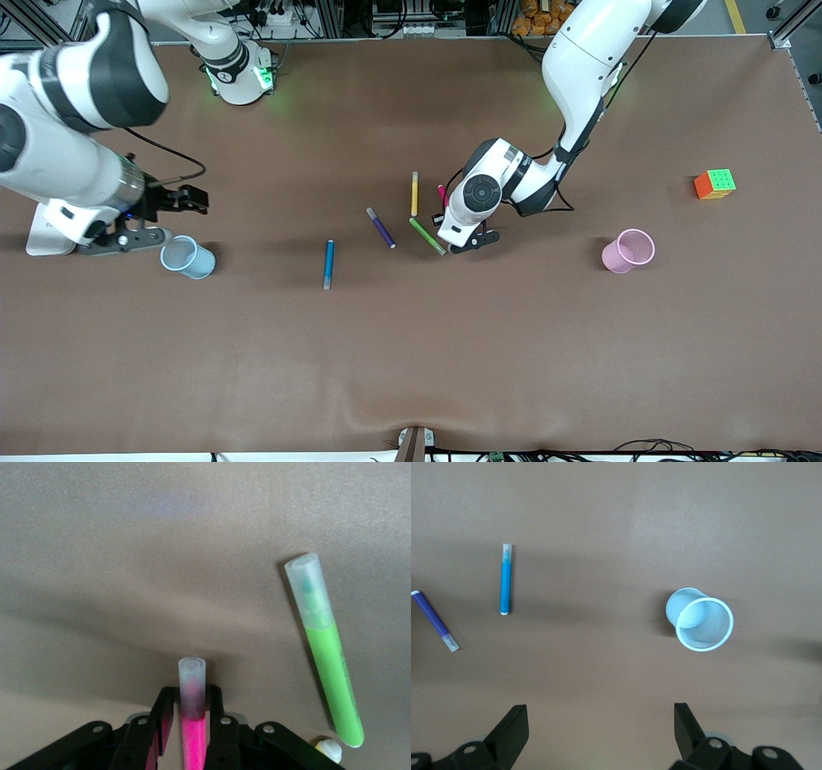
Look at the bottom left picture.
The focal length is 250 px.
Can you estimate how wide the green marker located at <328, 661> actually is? 0.015 m
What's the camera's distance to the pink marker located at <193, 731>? 0.154 m
